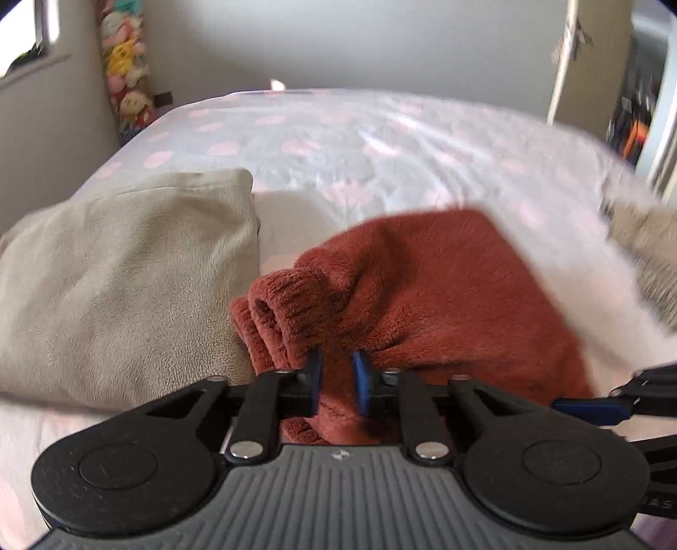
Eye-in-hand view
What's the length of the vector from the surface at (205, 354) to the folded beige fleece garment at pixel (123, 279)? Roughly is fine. 5 inches
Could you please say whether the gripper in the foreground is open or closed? The gripper is open, with a gap between its two fingertips.
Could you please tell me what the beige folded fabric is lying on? It is lying on a pale surface covered with a pink-spotted cloth or sheet.
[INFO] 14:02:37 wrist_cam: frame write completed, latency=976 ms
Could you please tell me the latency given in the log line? The latency given in the log line is 976 ms.
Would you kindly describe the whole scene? A black gripper with blue parts is in front of a surface covered with a pale, pink-spotted sheet. Folded beige and rust-red fabrics lie on it, with some fuzzy greyish-beige material at the right edge. Behind are plain grey walls, a partly open door and a column of colourful plush toys in the corner.
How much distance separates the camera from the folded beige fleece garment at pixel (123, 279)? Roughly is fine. 10 inches
